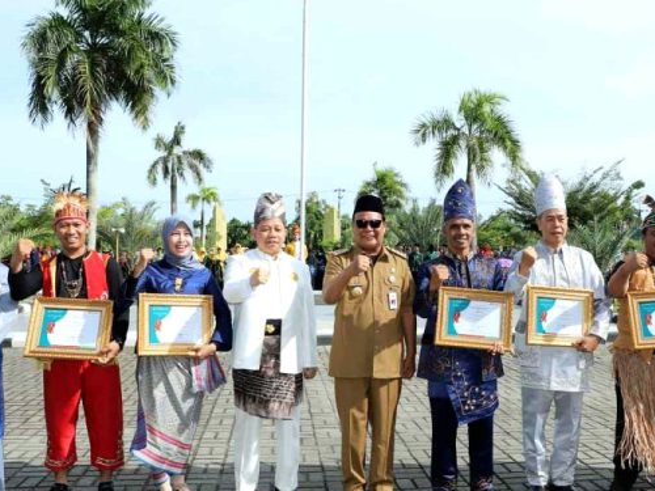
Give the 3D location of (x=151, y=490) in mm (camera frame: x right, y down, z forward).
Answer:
(-1195, 1662, 5079)

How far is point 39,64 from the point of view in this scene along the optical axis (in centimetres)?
2004

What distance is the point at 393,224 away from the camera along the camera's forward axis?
45.1 metres

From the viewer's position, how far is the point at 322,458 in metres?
5.83

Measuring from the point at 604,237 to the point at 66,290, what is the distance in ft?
49.6

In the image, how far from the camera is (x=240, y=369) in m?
4.64

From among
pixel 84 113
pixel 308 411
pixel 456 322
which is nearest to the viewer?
pixel 456 322

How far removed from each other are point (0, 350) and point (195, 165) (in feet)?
139

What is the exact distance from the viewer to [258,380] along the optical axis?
4.57 metres

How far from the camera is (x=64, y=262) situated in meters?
4.79

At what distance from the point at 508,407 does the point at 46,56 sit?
1692 cm

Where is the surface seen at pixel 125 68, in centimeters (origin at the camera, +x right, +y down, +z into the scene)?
(-561, -491, 2079)

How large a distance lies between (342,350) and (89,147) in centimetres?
1756

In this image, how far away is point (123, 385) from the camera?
8955 millimetres

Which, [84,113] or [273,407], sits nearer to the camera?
[273,407]

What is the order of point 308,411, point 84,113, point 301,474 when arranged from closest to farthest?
point 301,474 < point 308,411 < point 84,113

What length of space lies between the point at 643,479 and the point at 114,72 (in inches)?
747

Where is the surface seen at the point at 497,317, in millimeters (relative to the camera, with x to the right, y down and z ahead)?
(1005, 427, 4395)

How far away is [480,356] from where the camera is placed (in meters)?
4.58

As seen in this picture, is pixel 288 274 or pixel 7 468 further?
pixel 7 468

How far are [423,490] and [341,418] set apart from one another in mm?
906

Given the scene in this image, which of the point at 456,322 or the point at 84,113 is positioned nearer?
the point at 456,322

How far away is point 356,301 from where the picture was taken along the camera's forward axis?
458 centimetres
